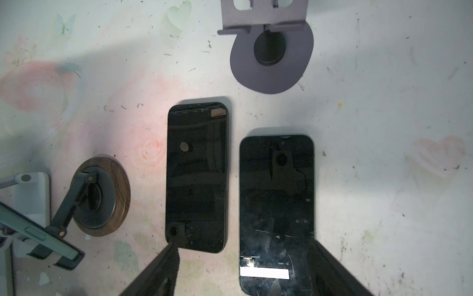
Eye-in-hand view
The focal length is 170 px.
Left or right: which way must the jaws travel to line up with the cracked phone at (196, 177)?
Answer:
left
How far is the flat phone at (276, 194) from the end of the gripper fingers?
Answer:
7.8 cm
Along the approach direction, how far is the cracked phone at (196, 177) past the fingertips?
Answer:
8.9 cm
